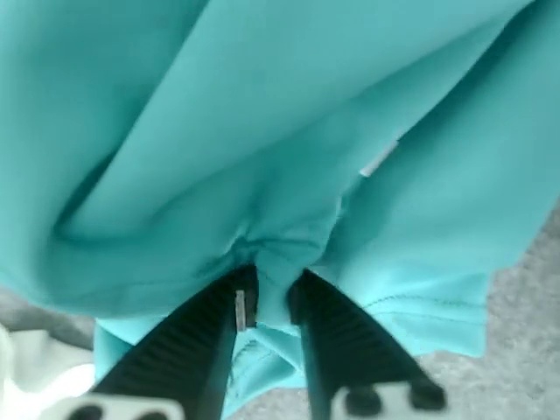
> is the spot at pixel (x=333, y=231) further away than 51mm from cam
Yes.
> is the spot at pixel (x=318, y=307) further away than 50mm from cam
Yes.
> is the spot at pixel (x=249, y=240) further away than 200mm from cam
No.
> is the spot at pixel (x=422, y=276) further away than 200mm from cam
No.
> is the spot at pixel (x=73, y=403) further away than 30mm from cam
Yes.
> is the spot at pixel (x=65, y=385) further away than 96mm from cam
Yes.
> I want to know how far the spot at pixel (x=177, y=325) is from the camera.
100mm or so.
